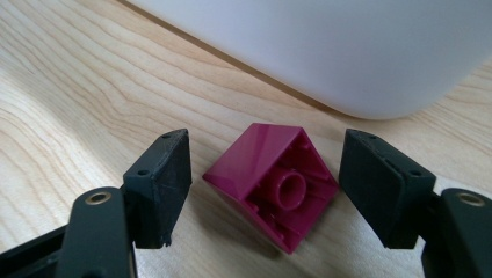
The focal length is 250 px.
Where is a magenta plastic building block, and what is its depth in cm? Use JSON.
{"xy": [294, 195], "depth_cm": 7.8}
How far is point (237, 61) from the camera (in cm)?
13.9
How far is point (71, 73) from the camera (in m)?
0.142
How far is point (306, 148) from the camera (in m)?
0.076
